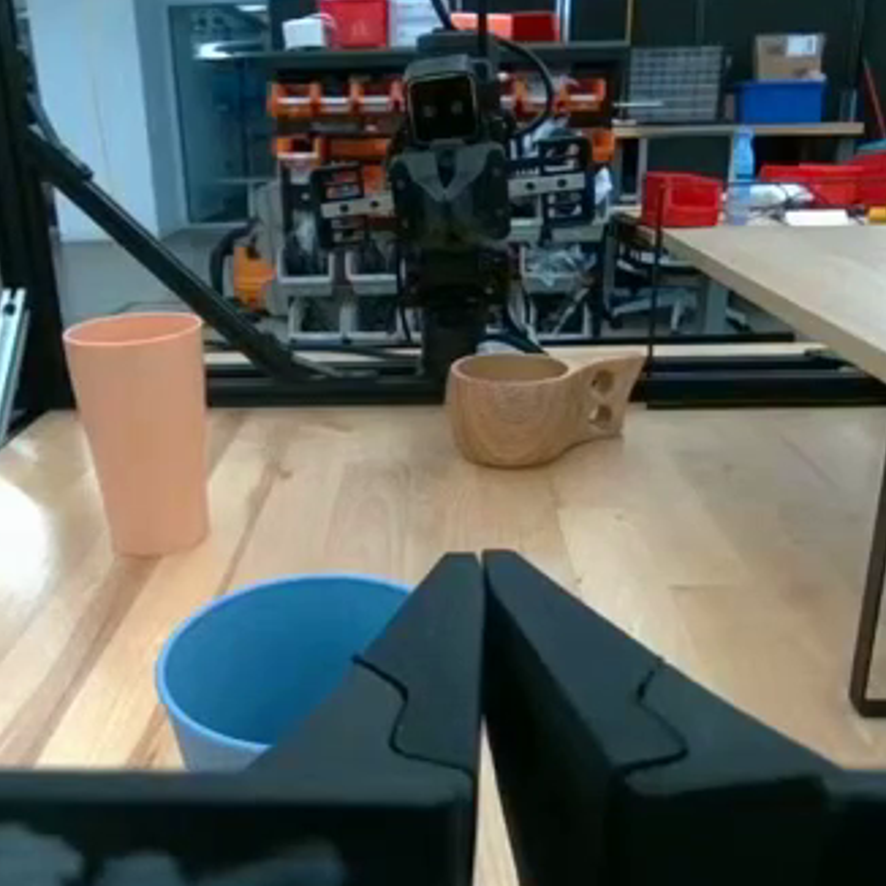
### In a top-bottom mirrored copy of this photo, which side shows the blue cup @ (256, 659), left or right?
left

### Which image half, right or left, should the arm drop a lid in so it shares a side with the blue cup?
left

